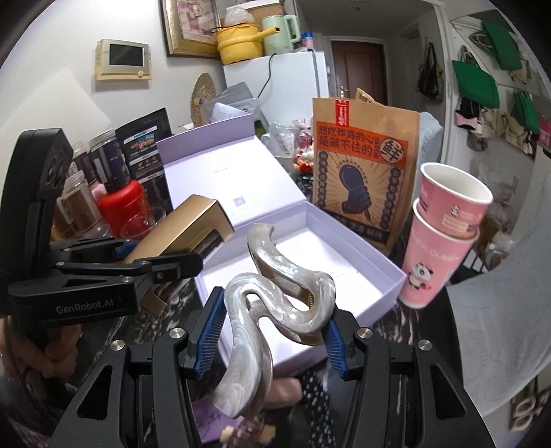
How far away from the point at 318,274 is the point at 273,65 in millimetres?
1048

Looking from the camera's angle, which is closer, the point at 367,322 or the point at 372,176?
the point at 367,322

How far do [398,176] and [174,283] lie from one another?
0.281 meters

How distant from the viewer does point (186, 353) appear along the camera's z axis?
0.067 meters

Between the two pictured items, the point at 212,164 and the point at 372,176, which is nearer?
the point at 372,176

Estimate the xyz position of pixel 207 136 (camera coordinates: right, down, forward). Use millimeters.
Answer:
(-137, -212, 407)

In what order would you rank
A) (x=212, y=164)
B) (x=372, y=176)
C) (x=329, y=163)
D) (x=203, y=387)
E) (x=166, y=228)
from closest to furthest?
(x=166, y=228) < (x=203, y=387) < (x=372, y=176) < (x=329, y=163) < (x=212, y=164)

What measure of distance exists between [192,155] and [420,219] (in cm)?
42.9

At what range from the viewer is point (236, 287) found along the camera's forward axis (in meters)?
0.111

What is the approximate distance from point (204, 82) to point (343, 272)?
0.744m

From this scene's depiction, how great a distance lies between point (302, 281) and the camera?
110 mm

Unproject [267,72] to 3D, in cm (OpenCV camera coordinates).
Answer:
(-1.8, -76.9, 78.5)

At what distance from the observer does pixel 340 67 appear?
8.485ft

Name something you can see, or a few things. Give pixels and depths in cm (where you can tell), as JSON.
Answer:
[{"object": "yellow enamel pot", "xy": [239, 43]}, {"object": "pale green electric kettle", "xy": [280, 43]}, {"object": "white fridge", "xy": [293, 86], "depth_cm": 81.8}, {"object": "brown entrance door", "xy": [358, 74], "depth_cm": 258.1}]

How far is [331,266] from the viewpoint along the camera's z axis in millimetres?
313

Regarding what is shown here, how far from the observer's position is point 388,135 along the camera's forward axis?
214 millimetres

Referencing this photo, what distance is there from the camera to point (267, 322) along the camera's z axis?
0.255 metres

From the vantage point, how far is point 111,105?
398 millimetres
